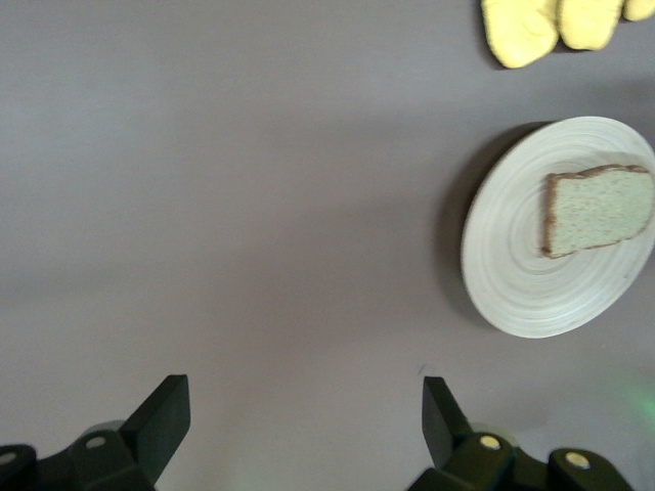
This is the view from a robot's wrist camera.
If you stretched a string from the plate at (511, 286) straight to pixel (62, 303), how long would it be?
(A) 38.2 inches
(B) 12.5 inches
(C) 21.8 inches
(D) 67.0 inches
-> C
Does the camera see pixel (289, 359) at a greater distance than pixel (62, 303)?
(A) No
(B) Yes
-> B
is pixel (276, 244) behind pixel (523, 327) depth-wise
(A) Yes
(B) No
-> B
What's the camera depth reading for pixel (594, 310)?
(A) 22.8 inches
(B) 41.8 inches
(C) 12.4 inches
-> A
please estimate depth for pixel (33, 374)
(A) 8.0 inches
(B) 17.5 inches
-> B
